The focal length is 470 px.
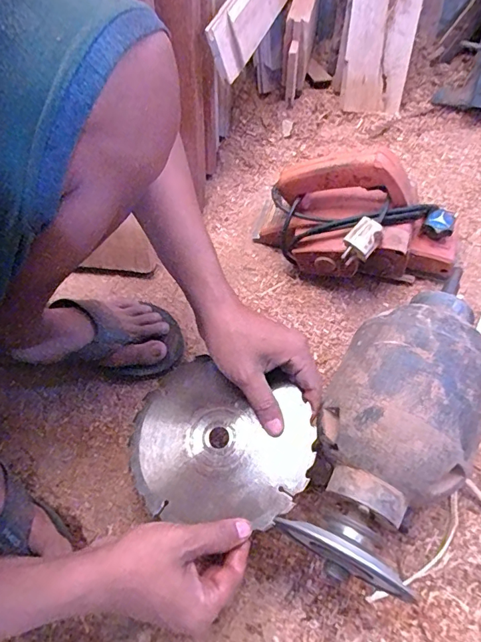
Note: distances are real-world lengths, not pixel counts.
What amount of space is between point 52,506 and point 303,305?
1.326ft

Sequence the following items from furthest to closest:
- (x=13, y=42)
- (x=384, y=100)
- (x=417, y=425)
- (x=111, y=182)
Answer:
(x=384, y=100) → (x=417, y=425) → (x=111, y=182) → (x=13, y=42)

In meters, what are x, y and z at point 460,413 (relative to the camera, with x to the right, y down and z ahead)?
(0.178, 0.075, 0.378)

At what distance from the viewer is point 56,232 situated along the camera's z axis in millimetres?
343

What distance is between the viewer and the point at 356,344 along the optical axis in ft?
1.456

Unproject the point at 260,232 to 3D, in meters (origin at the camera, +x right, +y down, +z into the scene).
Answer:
(0.030, -0.131, 0.695)

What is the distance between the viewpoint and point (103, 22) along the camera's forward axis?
0.248m

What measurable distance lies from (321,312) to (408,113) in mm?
453

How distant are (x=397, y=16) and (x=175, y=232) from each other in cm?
61.4

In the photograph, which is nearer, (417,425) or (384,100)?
(417,425)

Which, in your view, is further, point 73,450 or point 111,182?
point 73,450

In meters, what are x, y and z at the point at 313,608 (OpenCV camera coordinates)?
(0.074, 0.291, 0.472)

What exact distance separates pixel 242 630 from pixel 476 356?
0.351m

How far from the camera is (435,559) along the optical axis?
1.589 feet

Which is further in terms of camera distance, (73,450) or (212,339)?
(73,450)

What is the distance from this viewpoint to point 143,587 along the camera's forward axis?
1.081 ft

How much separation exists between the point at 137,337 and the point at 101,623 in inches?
12.76

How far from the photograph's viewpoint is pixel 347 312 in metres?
0.642

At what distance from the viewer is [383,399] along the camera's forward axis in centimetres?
37.8

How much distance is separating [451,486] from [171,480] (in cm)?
24.2

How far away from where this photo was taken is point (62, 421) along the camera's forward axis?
0.610 meters

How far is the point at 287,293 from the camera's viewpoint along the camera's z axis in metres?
0.658

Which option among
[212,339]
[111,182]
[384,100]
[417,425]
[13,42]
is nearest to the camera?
[13,42]
